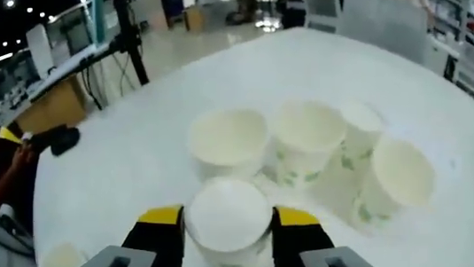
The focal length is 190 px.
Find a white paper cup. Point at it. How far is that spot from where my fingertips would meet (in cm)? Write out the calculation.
Where the fingertips would meet: pixel (242, 201), depth ≈ 12.8 cm
White paper cup: pixel (228, 139), depth ≈ 16.1 cm
Ahead = object depth - fingertip depth = 16.1 - 12.8 = 3.3 cm
Right of the fingertips ≈ -1.0 cm
Down from the fingertips ≈ -4.3 cm
Straight-line distance = √(ahead² + right² + down²) = √(3.3² + (-1.0)² + (-4.3)²) = 5.5 cm
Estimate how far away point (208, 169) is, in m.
0.149
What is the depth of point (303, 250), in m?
0.064
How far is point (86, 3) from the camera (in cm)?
352.2
